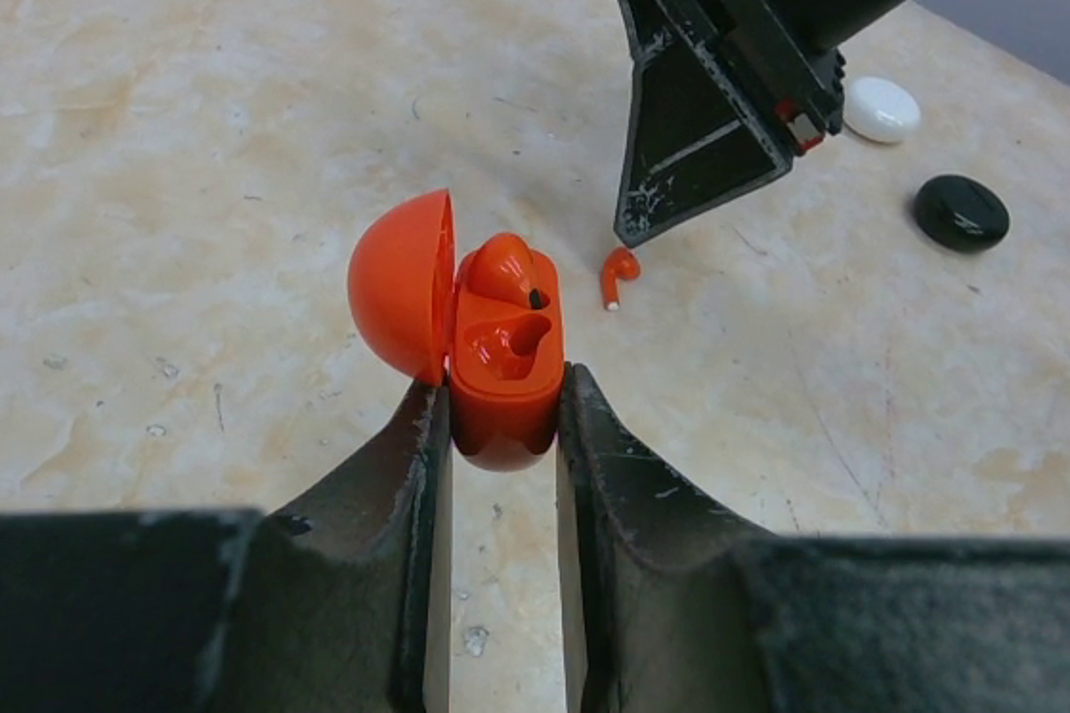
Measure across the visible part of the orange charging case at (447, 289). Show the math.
Real size ≈ 4.6 cm
Edges: (384, 216), (555, 413)
Size in the image = √((555 − 384)² + (413 − 216)²) = 261 px
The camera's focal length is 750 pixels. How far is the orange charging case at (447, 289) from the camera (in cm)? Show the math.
Distance from the camera = focal length × real size / size in the image = 750 × 4.6 / 261 = 13.2 cm
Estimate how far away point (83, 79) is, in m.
0.356
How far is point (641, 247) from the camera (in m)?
0.358
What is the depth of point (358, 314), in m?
0.128
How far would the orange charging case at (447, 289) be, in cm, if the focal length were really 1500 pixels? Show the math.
Distance from the camera = focal length × real size / size in the image = 1500 × 4.6 / 261 = 26.4 cm
